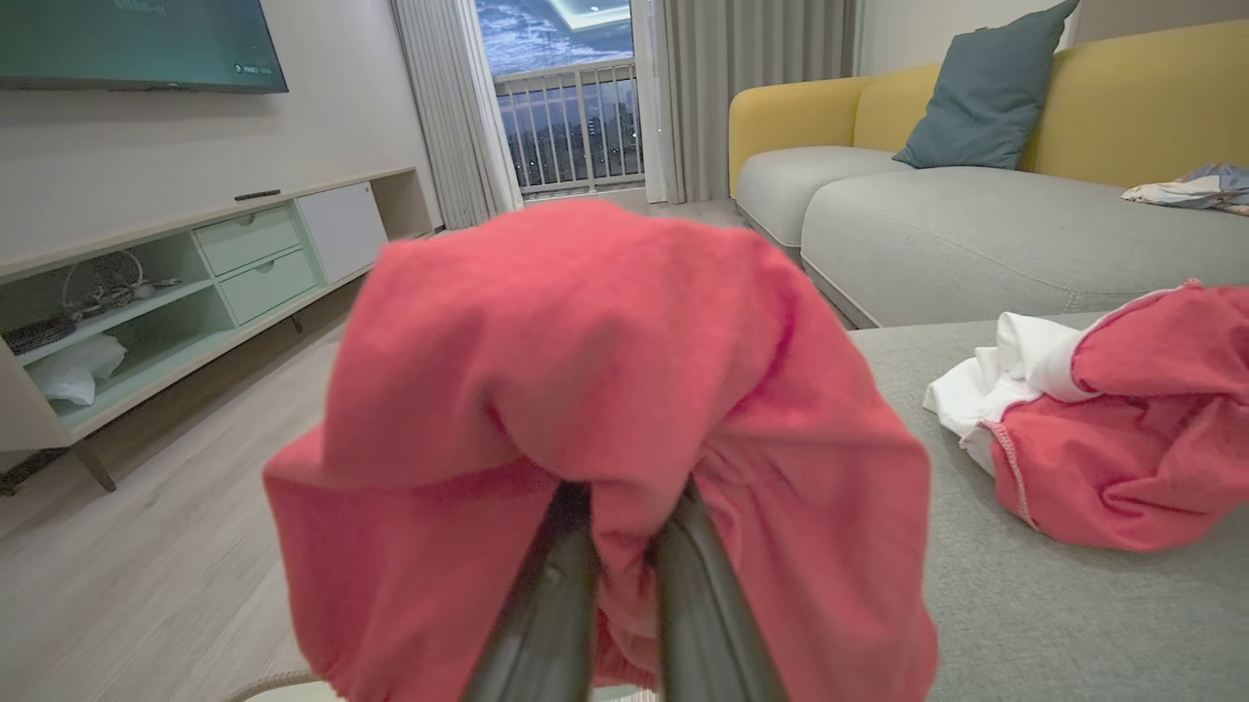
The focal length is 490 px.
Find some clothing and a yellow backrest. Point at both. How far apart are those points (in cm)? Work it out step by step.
Clothing: at (1095, 412), depth ≈ 23.8 cm
Yellow backrest: at (1147, 103), depth ≈ 100.1 cm
Difference across the image ≈ 107.9 cm
Depth difference = 100.1 - 23.8 = 76.3 cm
Total distance = √(difference across the image² + depth difference²) = √(107.9² + 76.3²) = 132.2 cm
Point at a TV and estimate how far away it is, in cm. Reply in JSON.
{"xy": [110, 45], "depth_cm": 124.9}
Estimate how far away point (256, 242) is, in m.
1.46
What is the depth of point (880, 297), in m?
1.08
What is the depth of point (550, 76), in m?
3.54
